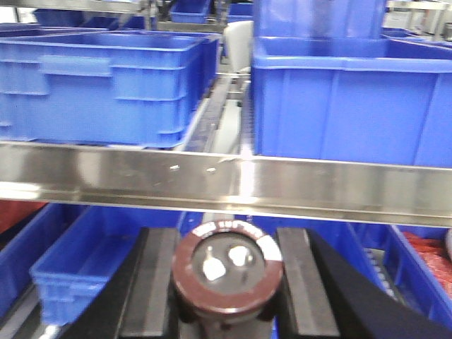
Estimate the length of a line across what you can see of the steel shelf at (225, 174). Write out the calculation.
True size ≈ 9.0 cm
Edges: (224, 210), (227, 155)
Apparent size = √((227 - 224)² + (210 - 155)²) = 55 px
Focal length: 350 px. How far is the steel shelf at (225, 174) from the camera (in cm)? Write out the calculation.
Distance = focal length · true size / apparent size = 350 · 9.0 / 55 = 57.3 cm
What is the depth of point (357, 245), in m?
1.03
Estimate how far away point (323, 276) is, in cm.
8.6
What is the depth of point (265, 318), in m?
0.09
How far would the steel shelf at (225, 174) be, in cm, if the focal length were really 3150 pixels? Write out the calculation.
Distance = focal length · true size / apparent size = 3150 · 9.0 / 55 = 515.5 cm
